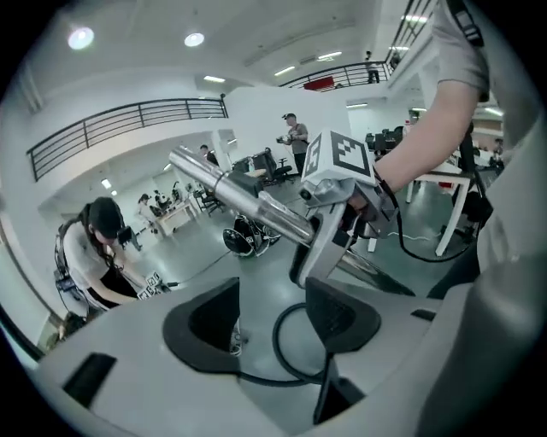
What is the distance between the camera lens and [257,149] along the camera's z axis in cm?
425.1

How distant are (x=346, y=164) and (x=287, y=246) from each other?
4.523ft

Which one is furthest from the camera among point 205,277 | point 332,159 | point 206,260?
point 206,260

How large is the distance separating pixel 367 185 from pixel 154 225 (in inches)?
165.73

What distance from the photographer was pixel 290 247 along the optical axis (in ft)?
4.596

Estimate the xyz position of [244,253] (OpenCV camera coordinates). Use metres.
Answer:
(-0.324, 0.425, 1.346)

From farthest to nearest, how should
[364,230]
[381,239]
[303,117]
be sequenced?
[303,117]
[381,239]
[364,230]

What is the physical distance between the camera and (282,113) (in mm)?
3304

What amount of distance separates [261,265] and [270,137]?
3.981m

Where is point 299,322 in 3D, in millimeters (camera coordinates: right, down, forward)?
(174, 733, 721)

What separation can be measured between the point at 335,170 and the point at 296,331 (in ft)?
3.234

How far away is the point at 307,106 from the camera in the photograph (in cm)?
295.1

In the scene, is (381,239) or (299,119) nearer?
(381,239)

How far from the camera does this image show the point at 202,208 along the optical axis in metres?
3.948

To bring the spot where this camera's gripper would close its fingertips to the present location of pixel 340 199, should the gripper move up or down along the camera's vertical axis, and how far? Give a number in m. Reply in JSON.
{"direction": "up", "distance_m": 0.069}

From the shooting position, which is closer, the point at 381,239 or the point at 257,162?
the point at 381,239

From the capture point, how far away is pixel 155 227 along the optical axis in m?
2.736

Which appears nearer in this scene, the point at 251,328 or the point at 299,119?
the point at 251,328

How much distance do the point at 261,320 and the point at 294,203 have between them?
1.923 metres

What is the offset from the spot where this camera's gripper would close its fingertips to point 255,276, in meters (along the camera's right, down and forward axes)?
(-0.182, 0.549, 1.060)

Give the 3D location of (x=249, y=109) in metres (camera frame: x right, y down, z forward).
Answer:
(-0.801, -3.524, 3.581)

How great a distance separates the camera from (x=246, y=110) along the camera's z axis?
364.4 centimetres

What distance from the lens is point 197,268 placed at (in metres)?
1.475

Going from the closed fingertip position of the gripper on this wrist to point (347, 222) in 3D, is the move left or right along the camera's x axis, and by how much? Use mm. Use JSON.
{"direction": "right", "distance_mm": 76}

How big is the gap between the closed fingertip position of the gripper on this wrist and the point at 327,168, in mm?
109

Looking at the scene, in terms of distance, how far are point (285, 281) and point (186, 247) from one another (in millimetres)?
1930

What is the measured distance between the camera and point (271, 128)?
3.673 meters
